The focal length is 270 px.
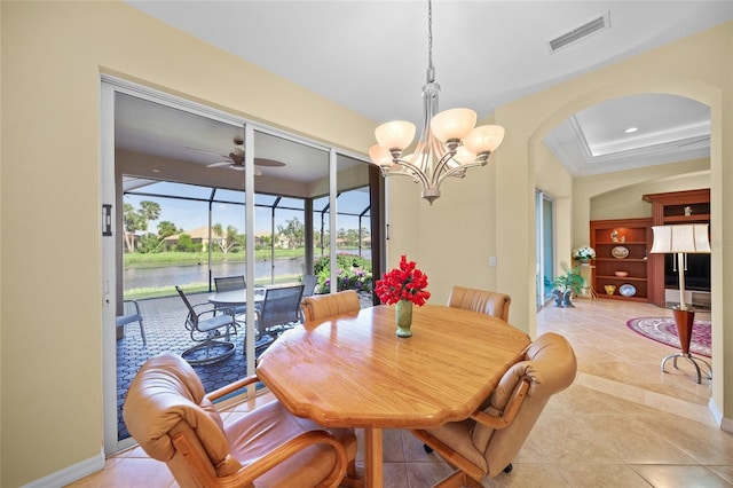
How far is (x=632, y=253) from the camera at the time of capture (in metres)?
5.92

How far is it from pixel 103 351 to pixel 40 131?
4.40ft

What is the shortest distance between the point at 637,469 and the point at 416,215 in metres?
3.15

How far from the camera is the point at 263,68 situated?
2424 mm

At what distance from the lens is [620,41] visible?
212 centimetres

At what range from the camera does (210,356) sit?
2730mm

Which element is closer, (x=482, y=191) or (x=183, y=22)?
(x=183, y=22)

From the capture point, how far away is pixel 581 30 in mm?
2010

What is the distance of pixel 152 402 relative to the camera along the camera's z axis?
0.80 m

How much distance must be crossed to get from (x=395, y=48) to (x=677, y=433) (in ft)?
11.5

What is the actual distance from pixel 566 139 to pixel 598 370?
333 cm

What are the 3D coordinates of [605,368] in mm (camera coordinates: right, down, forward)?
(2551, 1328, 2889)

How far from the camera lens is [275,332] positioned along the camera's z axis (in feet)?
10.3

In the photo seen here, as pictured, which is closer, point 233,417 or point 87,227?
point 87,227

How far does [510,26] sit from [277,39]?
5.70 ft

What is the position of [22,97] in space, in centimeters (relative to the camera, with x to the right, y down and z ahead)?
(-185, -79, 146)

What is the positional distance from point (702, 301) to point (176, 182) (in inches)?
331

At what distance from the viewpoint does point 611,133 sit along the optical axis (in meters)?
4.30

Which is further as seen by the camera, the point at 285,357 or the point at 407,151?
the point at 407,151

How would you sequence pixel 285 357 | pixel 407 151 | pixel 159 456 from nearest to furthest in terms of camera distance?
pixel 159 456, pixel 285 357, pixel 407 151

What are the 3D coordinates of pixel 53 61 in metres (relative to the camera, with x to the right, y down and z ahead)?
(-1.78, -1.04, 1.54)

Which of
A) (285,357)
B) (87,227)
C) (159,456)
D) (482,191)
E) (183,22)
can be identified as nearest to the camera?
(159,456)

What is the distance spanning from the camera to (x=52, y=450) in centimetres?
151
